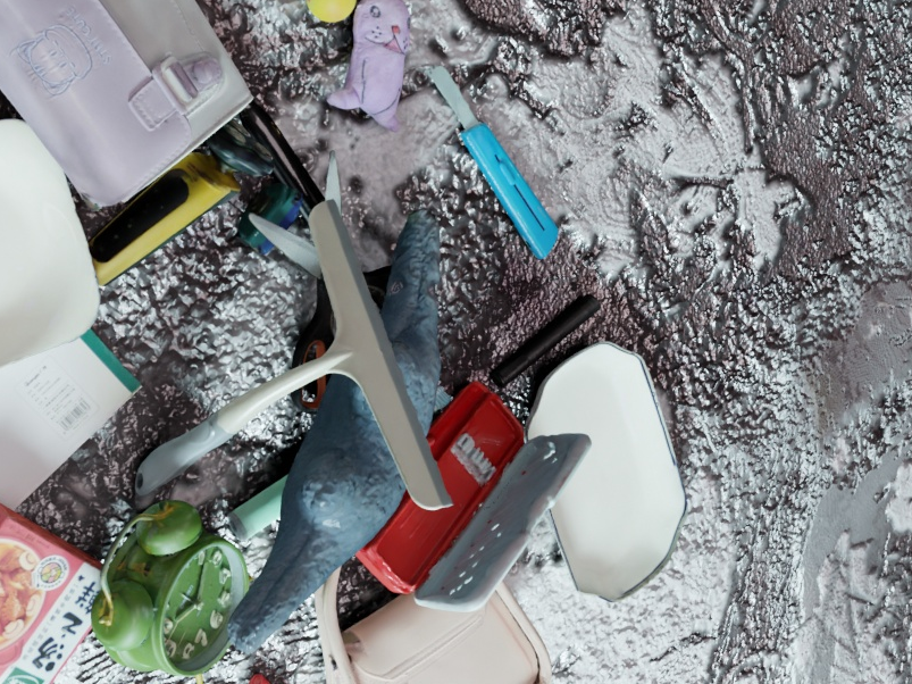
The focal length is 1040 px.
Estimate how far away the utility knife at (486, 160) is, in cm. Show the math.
Edges: (427, 66), (550, 251)
True size across the view: about 19.9 cm
Size in pixels = sqrt((550 - 427)^2 + (251 - 66)^2) = 222 px
Distance from the camera = focal length * true size / size in pixels = 1040 * 19.9 / 222 = 93.2 cm
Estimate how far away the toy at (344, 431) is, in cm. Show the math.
Edges: (433, 219), (246, 655)
True size across the view: about 36.8 cm
Size in pixels = sqrt((433 - 246)^2 + (655 - 219)^2) = 474 px
Distance from the camera = focal length * true size / size in pixels = 1040 * 36.8 / 474 = 80.7 cm
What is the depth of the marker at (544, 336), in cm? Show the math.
Edges: (492, 383), (596, 297)
True size across the view: about 12.6 cm
Size in pixels = sqrt((596 - 492)^2 + (383 - 297)^2) = 135 px
Distance from the camera = focal length * true size / size in pixels = 1040 * 12.6 / 135 = 97.1 cm
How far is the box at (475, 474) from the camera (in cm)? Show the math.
Edges: (509, 411), (393, 592)
True size across the view: about 18.0 cm
Size in pixels = sqrt((509 - 393)^2 + (592 - 411)^2) = 215 px
Distance from the camera = focal length * true size / size in pixels = 1040 * 18.0 / 215 = 87.1 cm
